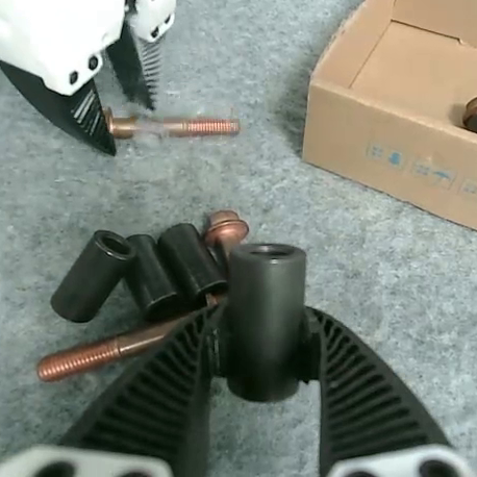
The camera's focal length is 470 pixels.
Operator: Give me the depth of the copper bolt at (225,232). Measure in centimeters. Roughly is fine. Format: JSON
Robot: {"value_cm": 20}
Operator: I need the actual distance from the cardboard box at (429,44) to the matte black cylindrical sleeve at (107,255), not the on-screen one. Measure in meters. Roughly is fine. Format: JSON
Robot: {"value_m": 0.24}
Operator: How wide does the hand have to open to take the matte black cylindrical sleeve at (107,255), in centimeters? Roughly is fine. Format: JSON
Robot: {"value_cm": 2}
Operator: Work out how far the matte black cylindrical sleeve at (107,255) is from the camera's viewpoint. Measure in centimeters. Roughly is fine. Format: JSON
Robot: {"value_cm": 17}
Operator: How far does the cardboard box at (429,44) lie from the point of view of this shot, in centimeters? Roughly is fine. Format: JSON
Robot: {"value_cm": 31}
